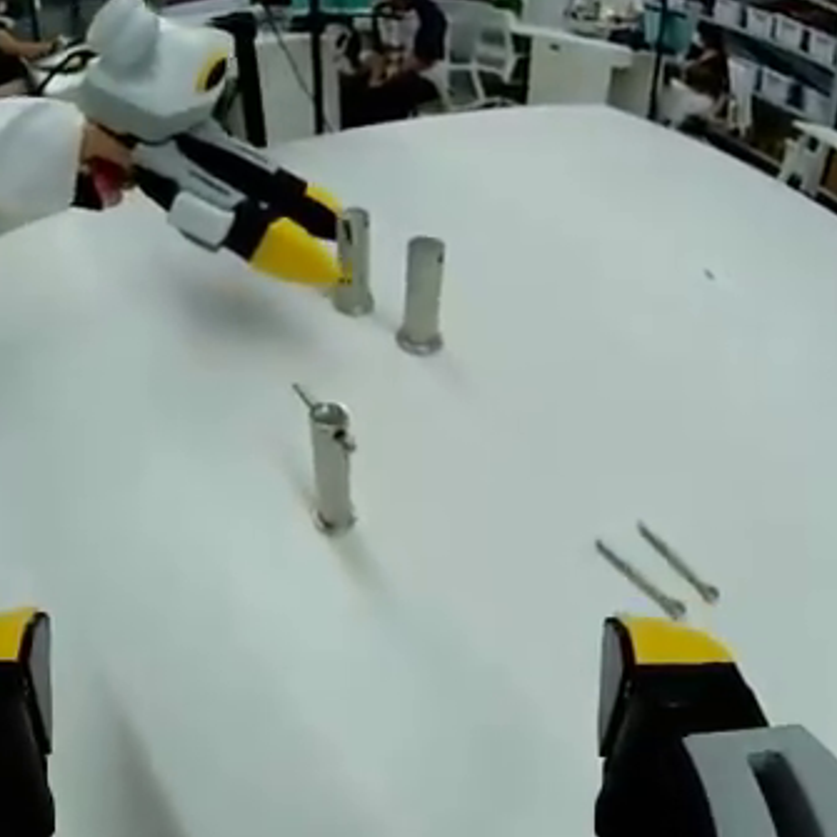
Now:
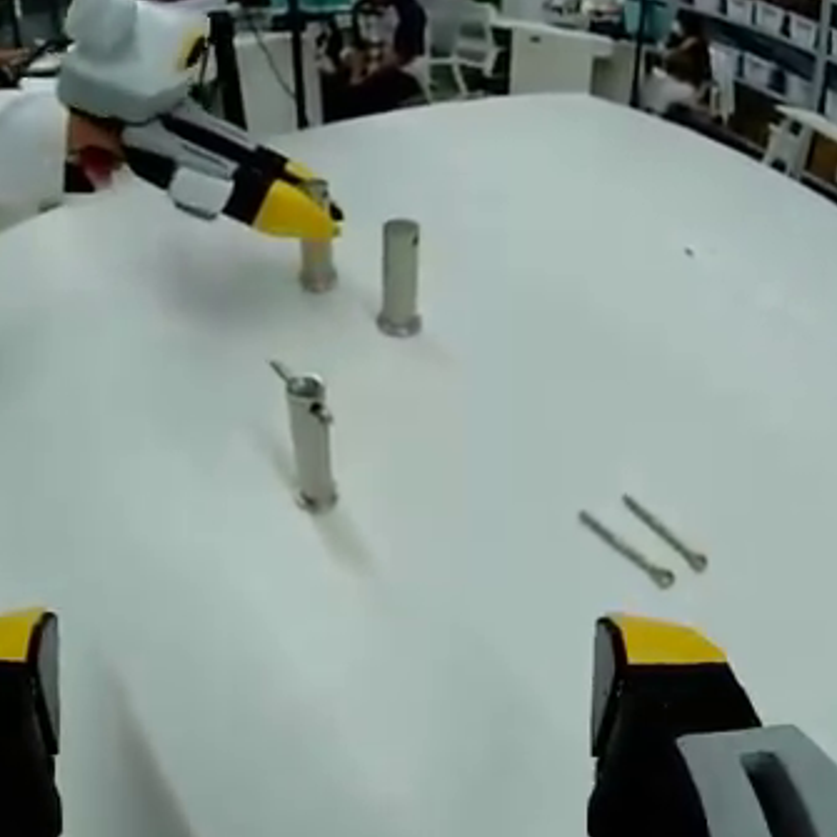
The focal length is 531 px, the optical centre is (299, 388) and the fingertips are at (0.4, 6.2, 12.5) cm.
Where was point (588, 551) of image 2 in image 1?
[602, 579]
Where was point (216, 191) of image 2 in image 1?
[217, 221]
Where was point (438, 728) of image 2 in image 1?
[446, 749]
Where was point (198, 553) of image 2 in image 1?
[212, 572]
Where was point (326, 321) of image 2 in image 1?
[345, 336]
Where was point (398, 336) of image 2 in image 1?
[418, 353]
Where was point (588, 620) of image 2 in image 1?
[596, 625]
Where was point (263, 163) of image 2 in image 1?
[277, 191]
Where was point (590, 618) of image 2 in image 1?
[598, 622]
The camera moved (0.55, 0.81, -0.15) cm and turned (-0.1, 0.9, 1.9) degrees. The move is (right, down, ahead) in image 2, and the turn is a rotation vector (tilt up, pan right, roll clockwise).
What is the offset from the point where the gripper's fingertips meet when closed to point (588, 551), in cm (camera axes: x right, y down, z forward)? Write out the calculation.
Match in image 1: (602, 579)
Lens distortion: too large to triangulate
Estimated depth ≈ 18.6 cm
Right of the camera ≈ 11.8 cm
Down from the camera ≈ 6.6 cm
From the fingertips = (right, down, depth) − fingertips = (11.8, 6.6, 18.6) − (0.4, 6.2, 12.5) = (11.4, 0.4, 6.1) cm
Is that point where the fingertips would close? no
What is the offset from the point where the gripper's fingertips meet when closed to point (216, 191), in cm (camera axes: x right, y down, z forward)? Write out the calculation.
Match in image 1: (217, 221)
Lens distortion: too large to triangulate
Estimated depth ≈ 26.5 cm
Right of the camera ≈ -4.4 cm
Down from the camera ≈ -10.5 cm
From the fingertips = (right, down, depth) − fingertips = (-4.4, -10.5, 26.5) − (0.4, 6.2, 12.5) = (-4.8, -16.7, 14.0) cm
Is that point where the fingertips would close? no
